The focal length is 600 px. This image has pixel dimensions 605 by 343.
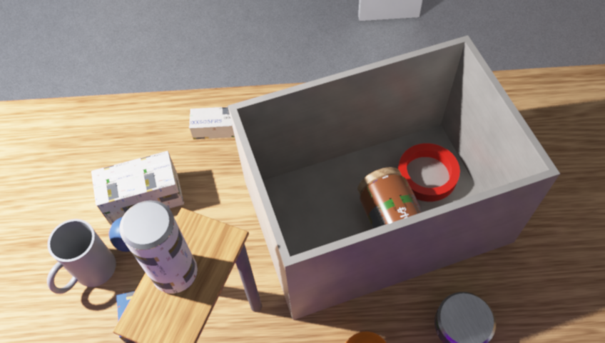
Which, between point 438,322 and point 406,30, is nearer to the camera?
point 438,322

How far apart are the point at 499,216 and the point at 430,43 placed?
1.571 metres

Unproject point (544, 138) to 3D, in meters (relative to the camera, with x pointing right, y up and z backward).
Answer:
(0.434, 0.058, -1.070)

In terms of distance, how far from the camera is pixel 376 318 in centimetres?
91.4

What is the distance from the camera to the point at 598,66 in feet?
3.774

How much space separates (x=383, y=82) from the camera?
3.015ft

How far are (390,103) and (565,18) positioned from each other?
170.4 cm

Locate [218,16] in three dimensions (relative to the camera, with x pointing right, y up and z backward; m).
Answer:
(-0.338, 0.626, -2.407)

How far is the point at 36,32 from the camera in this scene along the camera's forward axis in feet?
7.845

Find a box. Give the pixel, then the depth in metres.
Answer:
[136, 185], 0.963 metres

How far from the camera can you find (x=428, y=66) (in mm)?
925

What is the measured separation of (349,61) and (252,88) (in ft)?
3.857

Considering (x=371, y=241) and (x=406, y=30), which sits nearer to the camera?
(x=371, y=241)

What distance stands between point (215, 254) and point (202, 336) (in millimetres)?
257

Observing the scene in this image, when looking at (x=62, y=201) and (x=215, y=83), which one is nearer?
(x=62, y=201)

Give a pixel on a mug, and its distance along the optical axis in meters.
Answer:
[84,266], 0.888 meters

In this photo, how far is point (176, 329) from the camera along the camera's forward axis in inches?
26.07

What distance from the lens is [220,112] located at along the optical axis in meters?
1.075

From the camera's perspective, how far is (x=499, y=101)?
85.6 centimetres
